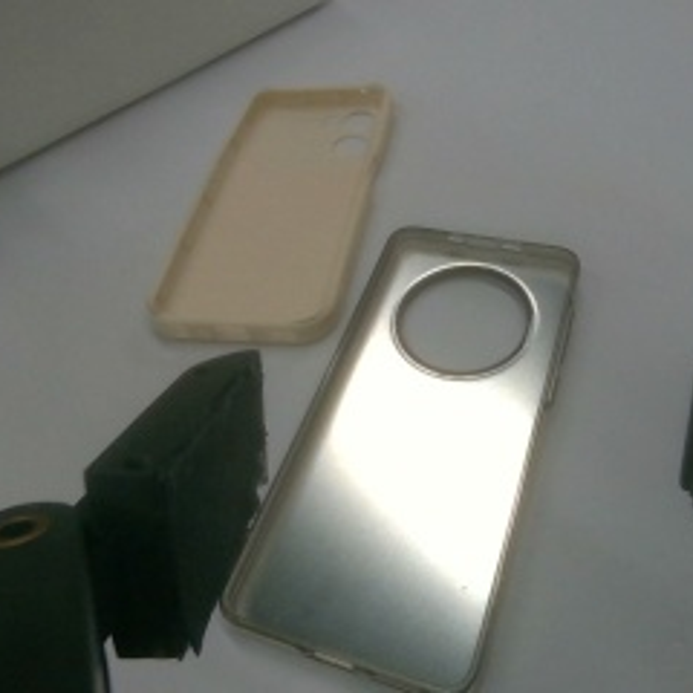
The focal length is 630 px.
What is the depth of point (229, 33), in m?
0.384
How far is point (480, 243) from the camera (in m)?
0.273
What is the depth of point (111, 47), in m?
0.340
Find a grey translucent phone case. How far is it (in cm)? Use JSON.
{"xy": [365, 578], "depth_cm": 19.2}
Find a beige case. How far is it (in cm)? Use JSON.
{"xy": [264, 258], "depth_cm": 28.1}
